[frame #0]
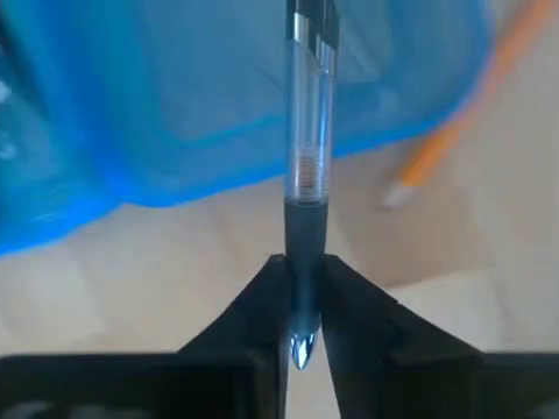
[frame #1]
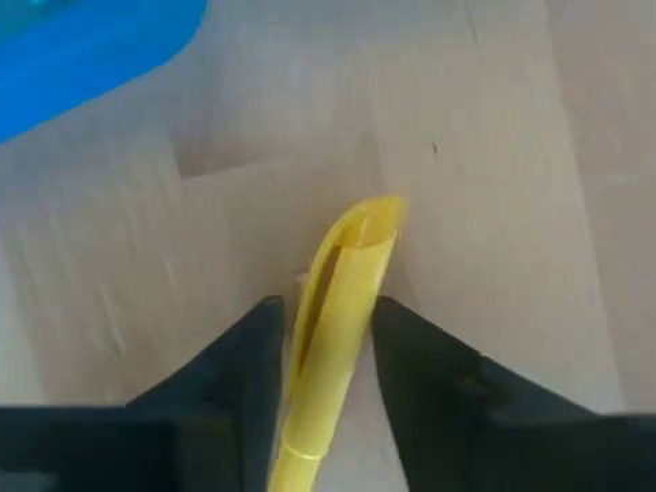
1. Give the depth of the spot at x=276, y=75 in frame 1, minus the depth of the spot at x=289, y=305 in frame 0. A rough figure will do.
2 cm
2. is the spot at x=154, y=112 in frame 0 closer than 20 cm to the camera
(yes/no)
yes
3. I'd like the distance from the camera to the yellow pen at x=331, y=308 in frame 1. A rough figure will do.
10 cm
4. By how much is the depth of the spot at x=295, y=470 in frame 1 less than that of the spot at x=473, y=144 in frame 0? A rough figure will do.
3 cm
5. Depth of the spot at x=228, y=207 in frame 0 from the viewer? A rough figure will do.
16 cm
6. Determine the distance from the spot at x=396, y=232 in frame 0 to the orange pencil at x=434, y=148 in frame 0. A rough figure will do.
3 cm
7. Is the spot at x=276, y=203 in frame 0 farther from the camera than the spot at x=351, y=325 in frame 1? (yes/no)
yes
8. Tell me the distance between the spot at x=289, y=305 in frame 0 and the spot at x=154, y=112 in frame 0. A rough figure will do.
12 cm
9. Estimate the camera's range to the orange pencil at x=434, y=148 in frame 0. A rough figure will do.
14 cm
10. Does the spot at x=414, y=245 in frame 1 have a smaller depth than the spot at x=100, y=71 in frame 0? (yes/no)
yes
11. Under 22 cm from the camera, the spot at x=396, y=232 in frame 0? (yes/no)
yes
